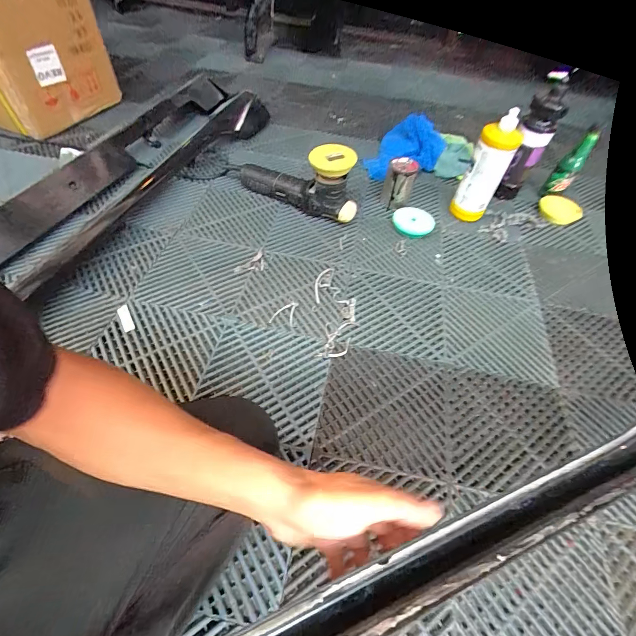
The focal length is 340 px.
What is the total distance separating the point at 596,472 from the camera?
297mm

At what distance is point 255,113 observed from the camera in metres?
1.354

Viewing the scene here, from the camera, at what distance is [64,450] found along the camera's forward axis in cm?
28.8

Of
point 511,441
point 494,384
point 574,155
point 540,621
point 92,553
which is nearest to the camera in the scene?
point 92,553

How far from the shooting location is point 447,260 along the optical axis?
2.569 ft

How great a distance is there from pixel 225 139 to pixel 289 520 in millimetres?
1119

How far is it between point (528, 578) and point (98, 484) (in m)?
0.508

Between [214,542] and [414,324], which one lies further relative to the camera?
[414,324]

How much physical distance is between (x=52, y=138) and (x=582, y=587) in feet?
4.805

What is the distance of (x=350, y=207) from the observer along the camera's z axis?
821mm

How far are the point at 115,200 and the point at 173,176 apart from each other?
158mm

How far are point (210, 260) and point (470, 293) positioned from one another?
555mm

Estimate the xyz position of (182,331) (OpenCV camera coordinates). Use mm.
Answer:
(-241, 24, 611)

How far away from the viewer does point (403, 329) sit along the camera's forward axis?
651mm

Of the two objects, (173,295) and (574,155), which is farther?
(574,155)

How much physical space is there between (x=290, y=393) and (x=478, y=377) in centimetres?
32.6

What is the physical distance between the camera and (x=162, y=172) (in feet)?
2.931

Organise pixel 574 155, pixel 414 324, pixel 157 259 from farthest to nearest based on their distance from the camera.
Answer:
1. pixel 574 155
2. pixel 157 259
3. pixel 414 324

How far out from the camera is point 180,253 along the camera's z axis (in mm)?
734

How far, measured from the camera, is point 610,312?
0.716 m

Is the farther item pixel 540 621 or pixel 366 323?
pixel 366 323

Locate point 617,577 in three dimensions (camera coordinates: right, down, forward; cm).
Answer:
(37.7, 32.7, 43.2)

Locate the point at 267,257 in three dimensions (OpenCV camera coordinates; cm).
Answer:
(-11.1, -13.1, 74.7)
